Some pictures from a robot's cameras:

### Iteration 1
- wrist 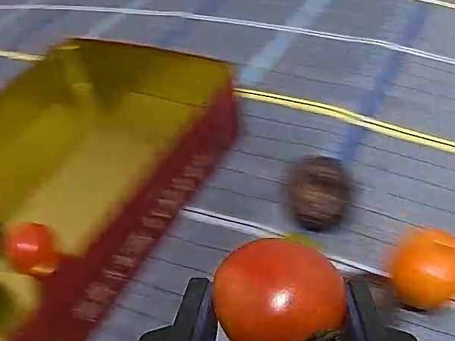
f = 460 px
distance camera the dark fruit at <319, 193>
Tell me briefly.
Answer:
Depth: 9.6 inches.
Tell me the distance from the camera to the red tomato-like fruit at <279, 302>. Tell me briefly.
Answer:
Approximately 3.9 inches.

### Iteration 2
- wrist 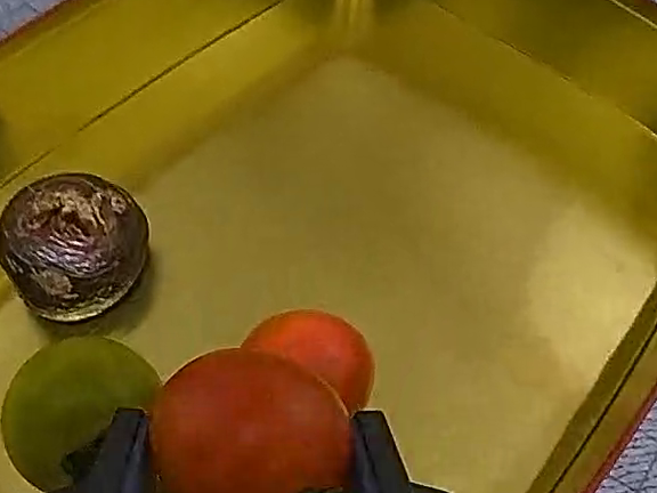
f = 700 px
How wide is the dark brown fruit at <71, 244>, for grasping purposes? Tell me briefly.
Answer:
roughly 1.5 inches
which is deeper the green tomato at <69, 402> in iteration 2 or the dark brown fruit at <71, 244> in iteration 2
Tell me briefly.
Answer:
The dark brown fruit is farther.
